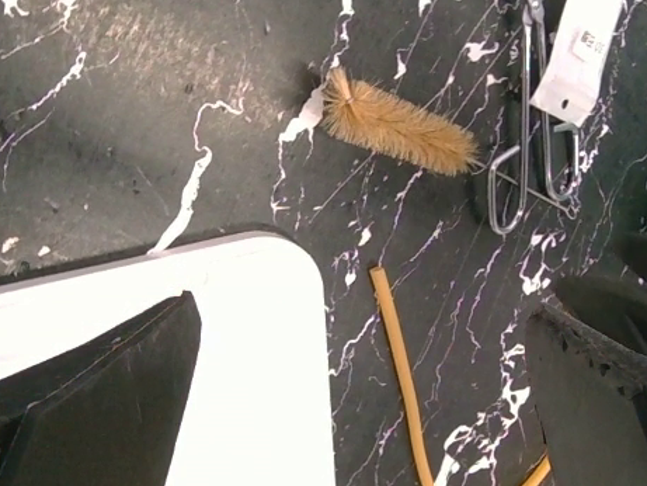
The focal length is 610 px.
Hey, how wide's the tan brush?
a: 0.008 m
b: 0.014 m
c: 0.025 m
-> c: 0.025 m
